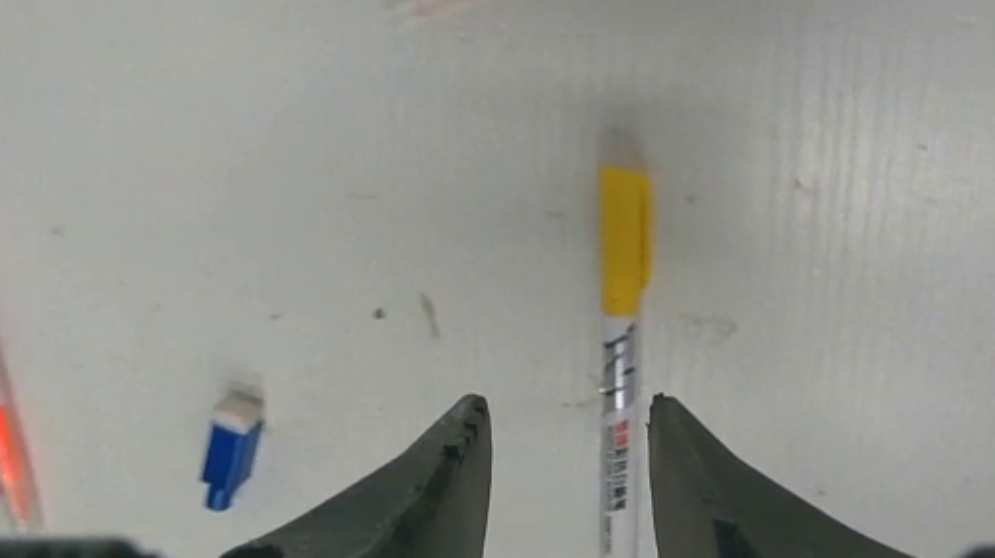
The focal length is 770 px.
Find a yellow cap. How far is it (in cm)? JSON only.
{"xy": [624, 188], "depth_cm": 21.0}
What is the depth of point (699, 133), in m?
0.209
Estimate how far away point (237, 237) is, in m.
0.238
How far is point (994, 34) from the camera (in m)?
0.192
